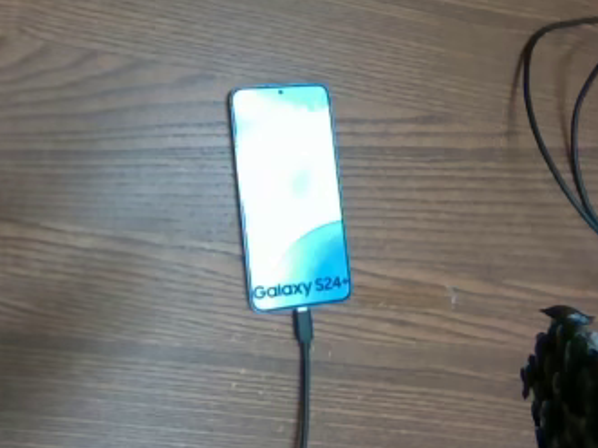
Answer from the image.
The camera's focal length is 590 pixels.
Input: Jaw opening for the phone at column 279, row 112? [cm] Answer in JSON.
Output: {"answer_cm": 8}
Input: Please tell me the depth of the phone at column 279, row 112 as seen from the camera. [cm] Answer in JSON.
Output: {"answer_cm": 42}
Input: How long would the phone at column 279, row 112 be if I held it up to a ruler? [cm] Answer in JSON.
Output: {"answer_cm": 16}
